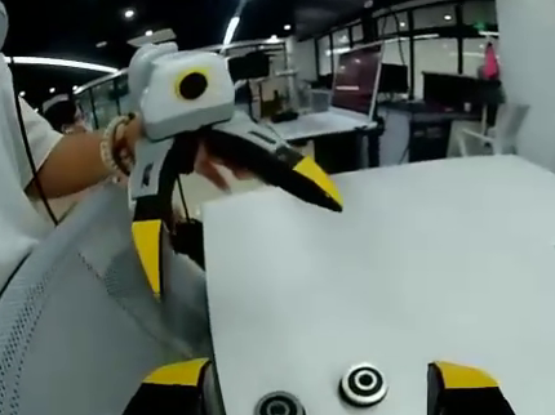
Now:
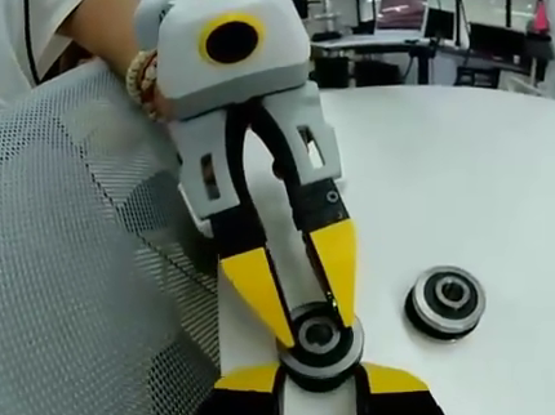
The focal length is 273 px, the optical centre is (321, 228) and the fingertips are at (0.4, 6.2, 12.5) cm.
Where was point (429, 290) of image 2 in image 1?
[351, 380]
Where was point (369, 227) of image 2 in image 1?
[311, 313]
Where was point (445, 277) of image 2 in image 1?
[361, 371]
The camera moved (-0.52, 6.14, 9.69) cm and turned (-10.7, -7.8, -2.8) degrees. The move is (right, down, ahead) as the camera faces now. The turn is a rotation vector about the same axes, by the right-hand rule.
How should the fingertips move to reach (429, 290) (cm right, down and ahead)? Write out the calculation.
In image 1: (351, 380)
Lens distortion: too large to triangulate
Depth by eye ≈ 13.4 cm
Right of the camera ≈ 5.7 cm
Down from the camera ≈ 3.3 cm
Offset = (right, down, depth) - fingertips = (5.7, 3.3, 13.4) - (0.4, 6.2, 12.5) = (5.3, -2.9, 0.9) cm
Would closing now pinch that exact spot? no
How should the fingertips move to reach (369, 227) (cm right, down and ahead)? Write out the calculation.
In image 1: (311, 313)
Lens distortion: too large to triangulate
Depth by eye ≈ 20.1 cm
Right of the camera = (x - centre x) · depth / focal length = (369 - 321) · 20.1 / 273 = 3.5 cm
Down from the camera = (y - centre y) · depth / focal length = (227 - 228) · 20.1 / 273 = -0.1 cm
Offset = (right, down, depth) - fingertips = (3.5, -0.1, 20.1) - (0.4, 6.2, 12.5) = (3.1, -6.3, 7.6) cm
Would closing now pinch that exact spot? no
